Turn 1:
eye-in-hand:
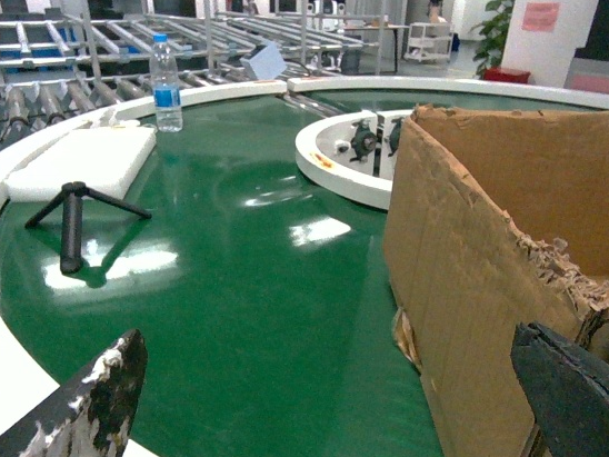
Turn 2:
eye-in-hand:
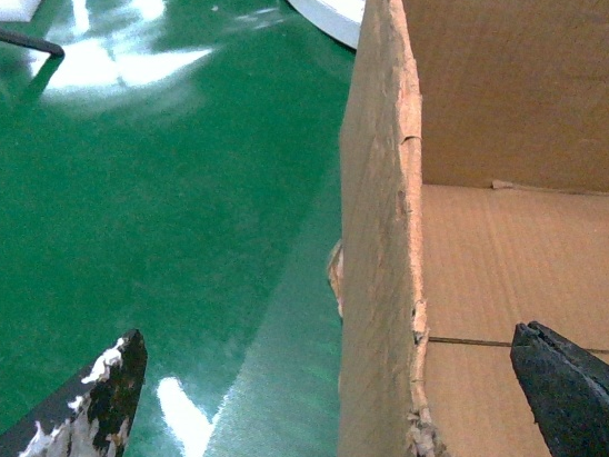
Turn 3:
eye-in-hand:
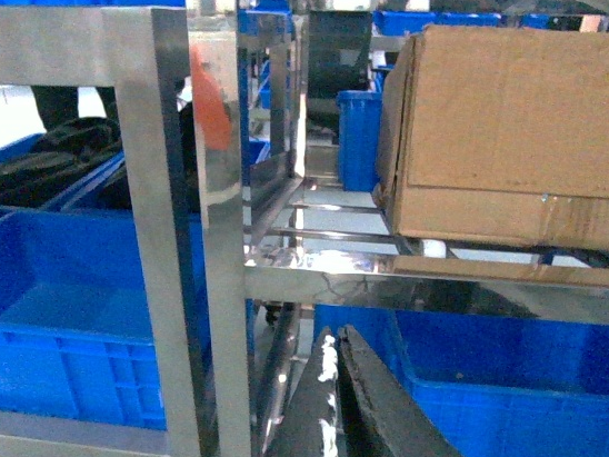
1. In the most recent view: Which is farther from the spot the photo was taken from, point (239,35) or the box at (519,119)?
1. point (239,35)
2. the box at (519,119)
2. the box at (519,119)
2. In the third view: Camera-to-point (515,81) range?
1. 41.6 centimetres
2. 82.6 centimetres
1. 41.6 centimetres
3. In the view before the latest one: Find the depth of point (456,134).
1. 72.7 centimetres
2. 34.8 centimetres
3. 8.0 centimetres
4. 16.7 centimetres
2. 34.8 centimetres
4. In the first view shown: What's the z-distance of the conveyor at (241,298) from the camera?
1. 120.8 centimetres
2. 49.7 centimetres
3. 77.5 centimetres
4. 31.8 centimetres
2. 49.7 centimetres
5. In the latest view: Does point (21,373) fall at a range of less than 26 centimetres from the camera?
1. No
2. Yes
1. No
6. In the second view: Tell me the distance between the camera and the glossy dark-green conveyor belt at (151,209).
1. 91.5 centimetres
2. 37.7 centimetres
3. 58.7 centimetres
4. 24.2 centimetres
2. 37.7 centimetres
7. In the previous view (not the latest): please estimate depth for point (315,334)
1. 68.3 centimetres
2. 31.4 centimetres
2. 31.4 centimetres
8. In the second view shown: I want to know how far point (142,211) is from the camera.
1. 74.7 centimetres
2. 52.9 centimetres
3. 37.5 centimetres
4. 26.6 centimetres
3. 37.5 centimetres
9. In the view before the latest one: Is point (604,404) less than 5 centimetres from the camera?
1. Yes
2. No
2. No
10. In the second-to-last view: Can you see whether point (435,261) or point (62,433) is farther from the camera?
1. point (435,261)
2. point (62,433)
1. point (435,261)
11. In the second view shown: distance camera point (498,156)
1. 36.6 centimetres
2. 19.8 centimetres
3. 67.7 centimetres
1. 36.6 centimetres
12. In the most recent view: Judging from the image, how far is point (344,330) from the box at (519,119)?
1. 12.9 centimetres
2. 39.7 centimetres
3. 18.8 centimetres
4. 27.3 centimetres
2. 39.7 centimetres
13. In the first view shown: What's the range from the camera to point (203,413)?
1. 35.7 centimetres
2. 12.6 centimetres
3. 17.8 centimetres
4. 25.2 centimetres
1. 35.7 centimetres
